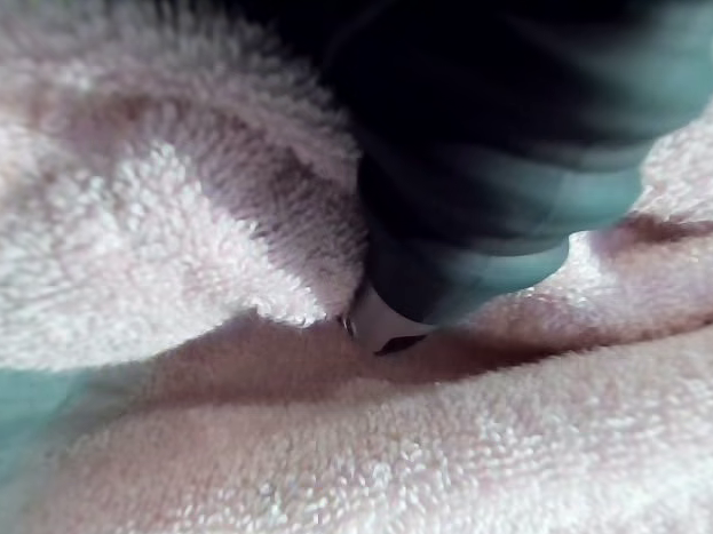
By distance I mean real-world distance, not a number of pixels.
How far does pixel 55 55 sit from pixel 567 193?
0.095 meters

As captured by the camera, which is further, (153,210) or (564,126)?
(153,210)

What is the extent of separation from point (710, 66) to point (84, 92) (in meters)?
0.105

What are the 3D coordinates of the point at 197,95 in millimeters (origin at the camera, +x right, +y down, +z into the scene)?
(-32, -34, 71)

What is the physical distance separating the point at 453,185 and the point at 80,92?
7.2cm

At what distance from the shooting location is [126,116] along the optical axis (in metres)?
0.070

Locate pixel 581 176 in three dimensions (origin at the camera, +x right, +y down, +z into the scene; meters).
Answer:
(0.042, -0.017, 0.063)

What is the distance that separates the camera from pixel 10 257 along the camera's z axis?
77mm

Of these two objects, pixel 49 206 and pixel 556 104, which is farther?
pixel 49 206

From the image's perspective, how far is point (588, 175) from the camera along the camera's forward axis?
2.47 inches

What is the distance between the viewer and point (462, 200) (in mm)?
66

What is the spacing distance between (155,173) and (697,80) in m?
0.098

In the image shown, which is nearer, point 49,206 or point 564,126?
point 564,126

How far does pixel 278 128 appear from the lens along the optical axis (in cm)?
7.6

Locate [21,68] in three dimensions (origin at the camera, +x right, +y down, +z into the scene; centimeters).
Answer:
(-6.0, -3.5, 6.3)

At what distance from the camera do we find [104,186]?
0.246ft

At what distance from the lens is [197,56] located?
66 millimetres

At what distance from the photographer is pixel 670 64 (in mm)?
50

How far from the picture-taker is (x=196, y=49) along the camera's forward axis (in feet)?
0.215

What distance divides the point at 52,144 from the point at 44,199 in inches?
0.48
